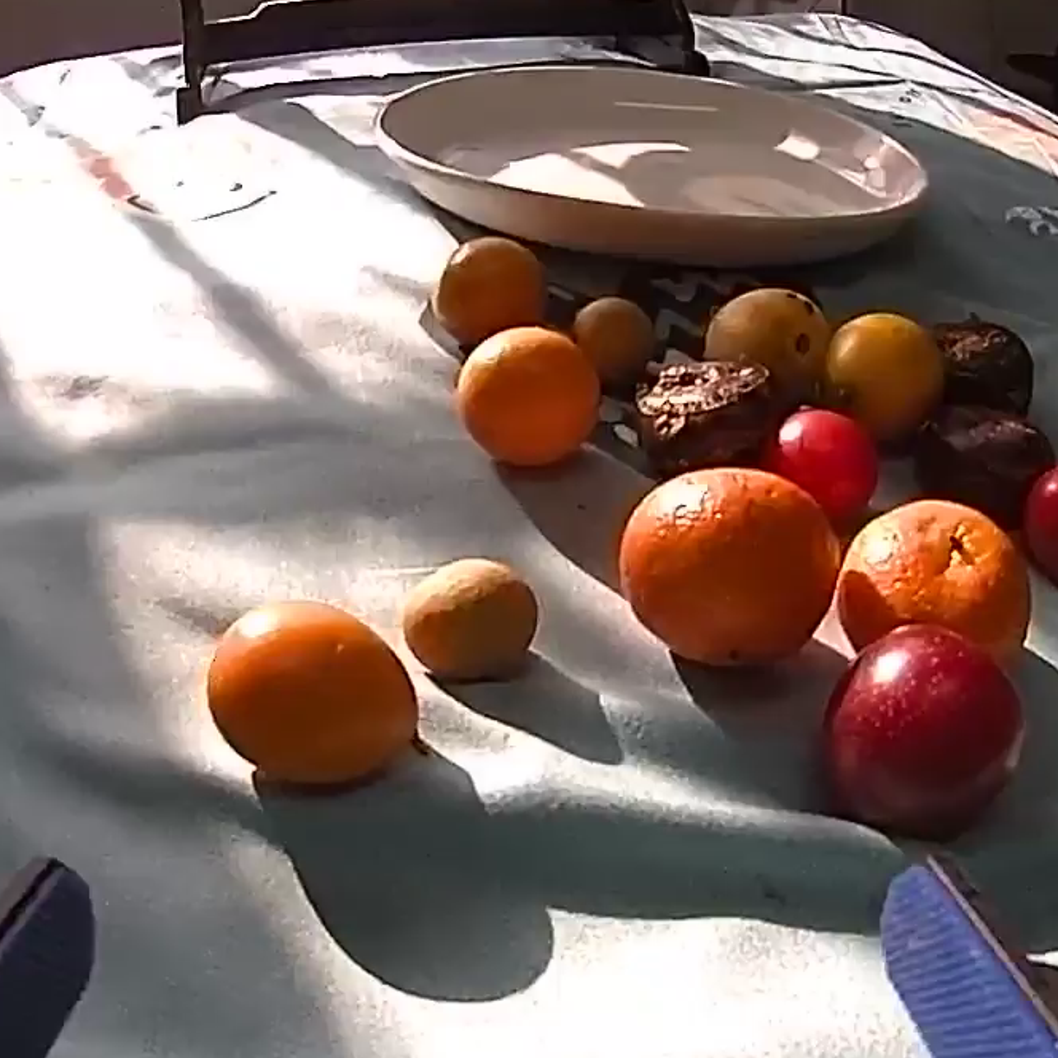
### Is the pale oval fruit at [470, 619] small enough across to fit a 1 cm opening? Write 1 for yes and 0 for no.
0

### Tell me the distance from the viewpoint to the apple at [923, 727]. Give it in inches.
6.3 in.

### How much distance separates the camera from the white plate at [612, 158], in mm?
456 mm.

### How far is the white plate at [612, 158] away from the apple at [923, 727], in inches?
15.0 in.

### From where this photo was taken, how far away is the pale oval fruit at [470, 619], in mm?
201 mm.

